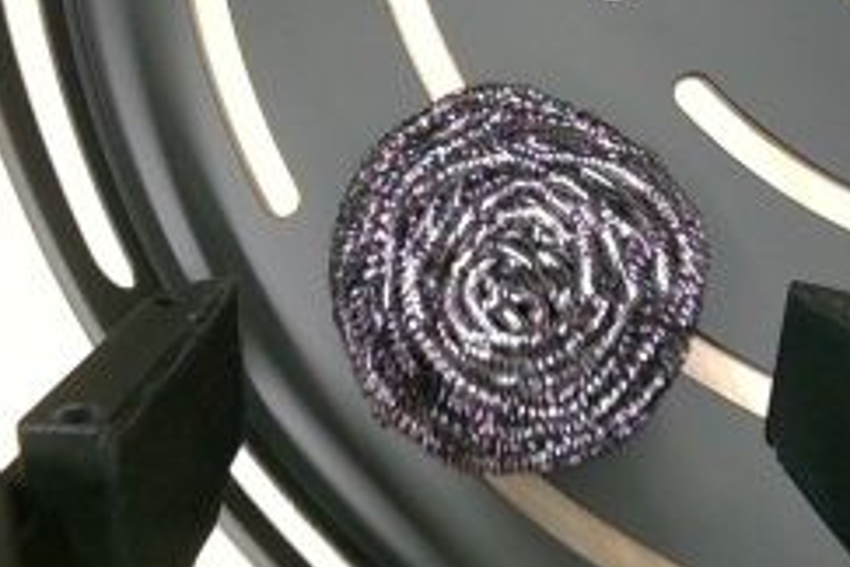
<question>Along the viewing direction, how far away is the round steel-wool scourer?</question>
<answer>11 cm</answer>
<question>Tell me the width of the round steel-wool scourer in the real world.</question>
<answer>6 cm</answer>
